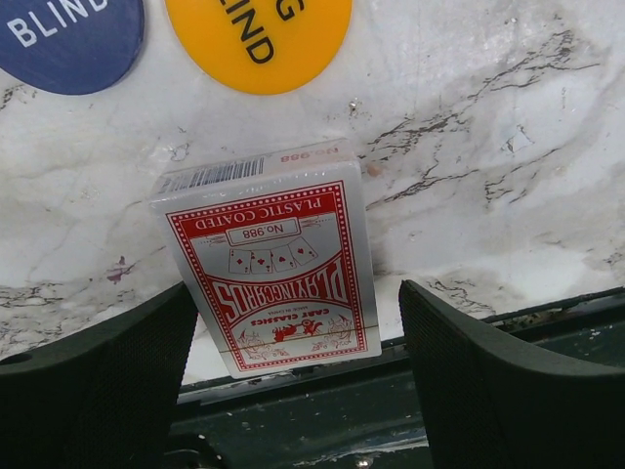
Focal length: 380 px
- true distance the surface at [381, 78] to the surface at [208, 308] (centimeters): 9.7
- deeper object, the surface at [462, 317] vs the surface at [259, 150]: surface at [259, 150]
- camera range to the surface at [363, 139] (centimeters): 12.6
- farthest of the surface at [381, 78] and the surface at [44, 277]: surface at [44, 277]
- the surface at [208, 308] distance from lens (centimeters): 13.9
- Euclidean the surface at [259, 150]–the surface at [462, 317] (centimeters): 8.0
